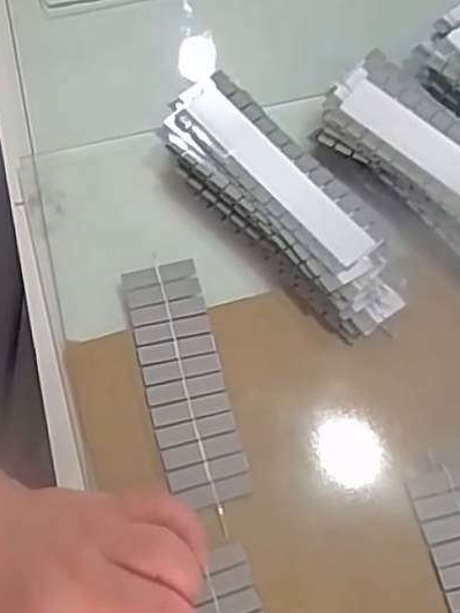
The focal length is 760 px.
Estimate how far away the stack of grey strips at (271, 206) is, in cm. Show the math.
Edges: (179, 95), (397, 312)
Actual span: about 16.5 cm
Span in the image = sqrt((397 - 179)^2 + (312 - 95)^2) = 308 px
Depth = focal length * actual span / span in the image = 760 * 16.5 / 308 = 40.7 cm
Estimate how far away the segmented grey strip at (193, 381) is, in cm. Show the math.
Edges: (156, 265), (225, 537)
Actual span: about 14.2 cm
Span in the image = sqrt((225 - 156)^2 + (537 - 265)^2) = 281 px
Depth = focal length * actual span / span in the image = 760 * 14.2 / 281 = 38.4 cm
